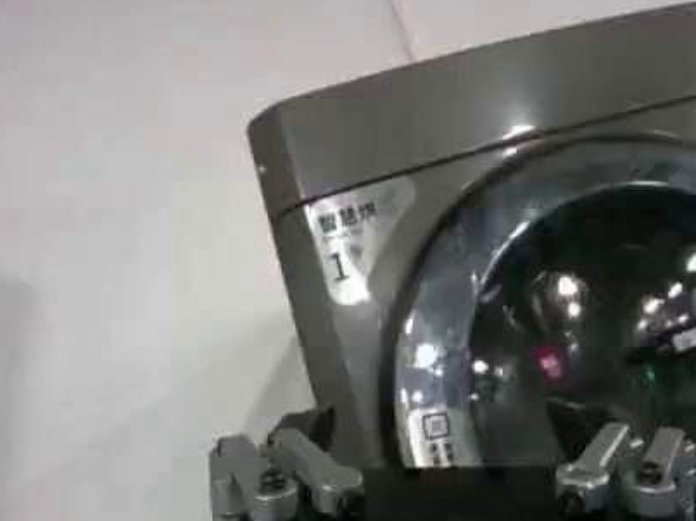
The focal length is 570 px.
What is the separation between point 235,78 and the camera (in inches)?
70.90

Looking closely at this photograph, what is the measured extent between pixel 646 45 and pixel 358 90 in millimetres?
372

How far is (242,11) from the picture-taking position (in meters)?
1.89

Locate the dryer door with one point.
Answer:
(662,357)

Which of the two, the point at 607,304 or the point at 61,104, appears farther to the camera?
the point at 61,104

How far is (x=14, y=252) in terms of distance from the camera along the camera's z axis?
1659mm

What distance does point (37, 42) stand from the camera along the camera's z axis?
74.51 inches

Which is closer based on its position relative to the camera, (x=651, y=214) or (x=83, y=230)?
(x=651, y=214)

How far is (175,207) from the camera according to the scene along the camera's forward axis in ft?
5.47

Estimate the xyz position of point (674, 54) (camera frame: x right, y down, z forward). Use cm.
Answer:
(41.6, -26.4, 68.7)

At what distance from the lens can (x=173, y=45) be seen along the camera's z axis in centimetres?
185.7

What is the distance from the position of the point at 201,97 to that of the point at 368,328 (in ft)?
4.50

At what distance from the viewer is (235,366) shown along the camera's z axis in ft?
4.92

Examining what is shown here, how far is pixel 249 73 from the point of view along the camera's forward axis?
1.80 meters

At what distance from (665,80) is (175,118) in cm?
142.5

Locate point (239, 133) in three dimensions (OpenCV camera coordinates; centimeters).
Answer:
(-30.9, -36.8, 173.4)

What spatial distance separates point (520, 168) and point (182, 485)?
3.861 feet

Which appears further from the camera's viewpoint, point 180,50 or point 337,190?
point 180,50
